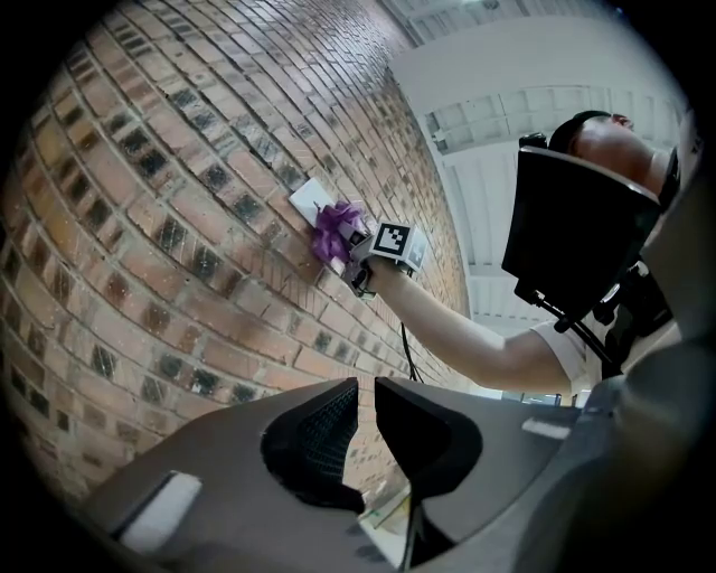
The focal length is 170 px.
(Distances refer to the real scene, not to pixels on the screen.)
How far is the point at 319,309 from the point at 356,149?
49.5 cm

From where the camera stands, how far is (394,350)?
0.650 m

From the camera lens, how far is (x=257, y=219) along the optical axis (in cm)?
27.9

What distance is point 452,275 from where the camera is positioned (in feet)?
4.080

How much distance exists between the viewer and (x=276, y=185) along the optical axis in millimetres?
296

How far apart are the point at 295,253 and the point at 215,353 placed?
0.247m

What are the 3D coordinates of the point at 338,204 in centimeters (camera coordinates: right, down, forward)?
(-5.1, -20.2, 38.9)

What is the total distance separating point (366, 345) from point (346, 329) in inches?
4.39

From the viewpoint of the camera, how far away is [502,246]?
5.096ft

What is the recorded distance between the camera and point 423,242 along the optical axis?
0.291 meters

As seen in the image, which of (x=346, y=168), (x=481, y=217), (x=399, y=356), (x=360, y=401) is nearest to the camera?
(x=346, y=168)

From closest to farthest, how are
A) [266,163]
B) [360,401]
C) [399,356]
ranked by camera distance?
[266,163] < [360,401] < [399,356]

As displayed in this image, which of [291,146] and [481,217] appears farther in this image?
[481,217]

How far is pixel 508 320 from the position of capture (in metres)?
2.369

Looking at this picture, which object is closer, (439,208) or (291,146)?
(291,146)

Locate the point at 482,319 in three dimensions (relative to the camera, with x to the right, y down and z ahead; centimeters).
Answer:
(224.0, 60.1, 264.5)

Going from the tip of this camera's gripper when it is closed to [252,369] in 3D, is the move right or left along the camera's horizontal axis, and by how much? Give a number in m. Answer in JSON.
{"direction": "left", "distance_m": 0.218}

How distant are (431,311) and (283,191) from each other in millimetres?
371

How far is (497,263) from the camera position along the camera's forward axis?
5.793 feet

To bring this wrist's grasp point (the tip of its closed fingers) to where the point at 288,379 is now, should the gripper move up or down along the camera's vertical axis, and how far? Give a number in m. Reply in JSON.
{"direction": "down", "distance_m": 0.156}

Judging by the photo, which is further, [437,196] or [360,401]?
[437,196]

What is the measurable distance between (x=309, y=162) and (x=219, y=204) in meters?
0.227

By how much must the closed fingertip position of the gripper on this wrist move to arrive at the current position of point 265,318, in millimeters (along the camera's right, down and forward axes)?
(-190, 9, 191)

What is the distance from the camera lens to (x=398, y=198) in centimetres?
62.6

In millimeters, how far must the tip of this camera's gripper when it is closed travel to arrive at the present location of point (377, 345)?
481

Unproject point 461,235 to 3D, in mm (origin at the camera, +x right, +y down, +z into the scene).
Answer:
(1000, -500, 1473)

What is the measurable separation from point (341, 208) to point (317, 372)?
0.403 metres
